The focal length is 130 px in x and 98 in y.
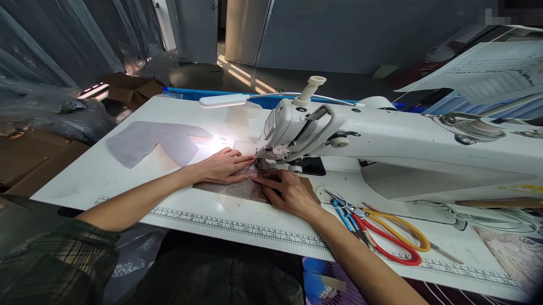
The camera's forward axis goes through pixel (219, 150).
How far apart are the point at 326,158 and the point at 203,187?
36.6cm

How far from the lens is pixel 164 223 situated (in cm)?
25.2

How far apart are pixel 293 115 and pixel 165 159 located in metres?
0.317

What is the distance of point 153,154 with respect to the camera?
36.2cm

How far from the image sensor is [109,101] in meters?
1.738

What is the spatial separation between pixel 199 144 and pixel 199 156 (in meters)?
0.052

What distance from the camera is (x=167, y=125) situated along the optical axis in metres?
0.435

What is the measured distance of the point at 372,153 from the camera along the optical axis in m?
0.164

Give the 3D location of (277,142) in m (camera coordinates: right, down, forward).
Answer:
(0.081, -0.014, 0.184)

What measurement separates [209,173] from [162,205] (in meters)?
0.131

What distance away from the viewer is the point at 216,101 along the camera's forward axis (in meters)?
0.224

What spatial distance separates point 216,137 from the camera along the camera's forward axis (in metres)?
0.409

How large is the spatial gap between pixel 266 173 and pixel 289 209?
0.323 ft

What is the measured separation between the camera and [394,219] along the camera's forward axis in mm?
265

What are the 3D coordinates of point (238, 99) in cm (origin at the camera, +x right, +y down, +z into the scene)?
(3.4, -11.6, 22.9)

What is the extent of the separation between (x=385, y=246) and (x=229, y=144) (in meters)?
0.401

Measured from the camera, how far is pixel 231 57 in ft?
10.946

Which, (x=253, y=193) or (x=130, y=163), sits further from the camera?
(x=130, y=163)

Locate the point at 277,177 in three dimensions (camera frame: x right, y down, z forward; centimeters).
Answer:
(13.4, 8.7, 30.7)
